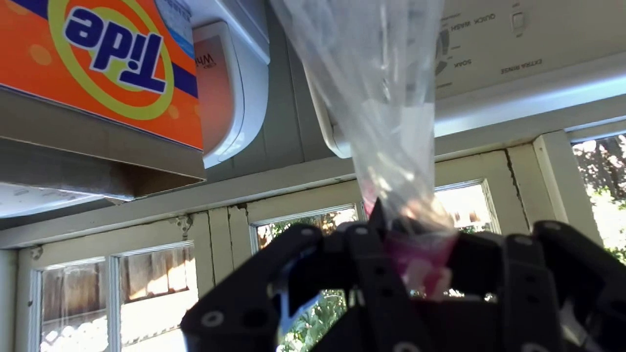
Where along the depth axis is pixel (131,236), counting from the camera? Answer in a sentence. The camera is separated from pixel (131,236) by 87.4 centimetres.
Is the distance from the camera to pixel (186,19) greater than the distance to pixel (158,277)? Nope.
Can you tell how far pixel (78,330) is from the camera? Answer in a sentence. Pixel (78,330) appears at a camera distance of 89.6 centimetres.
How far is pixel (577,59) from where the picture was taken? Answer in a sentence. Relative to the camera, pixel (577,59) sits at a depth of 41.4 centimetres.
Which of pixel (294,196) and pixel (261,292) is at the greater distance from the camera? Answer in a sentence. Checking pixel (294,196) against pixel (261,292), the farther from the camera turns out to be pixel (294,196).
